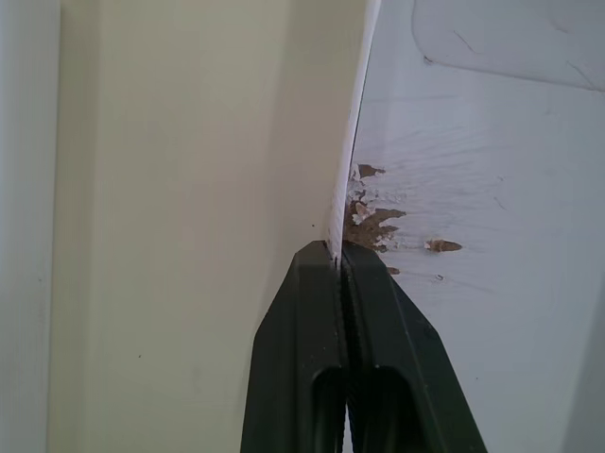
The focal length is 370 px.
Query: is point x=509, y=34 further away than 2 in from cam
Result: yes
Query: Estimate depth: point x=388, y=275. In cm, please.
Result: about 7.6 cm
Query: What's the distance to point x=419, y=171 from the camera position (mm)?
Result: about 104 mm
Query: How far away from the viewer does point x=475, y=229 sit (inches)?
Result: about 4.2 in
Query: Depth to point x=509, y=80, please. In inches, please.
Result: about 4.0 in
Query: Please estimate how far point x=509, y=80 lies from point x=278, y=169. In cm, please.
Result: about 6.8 cm
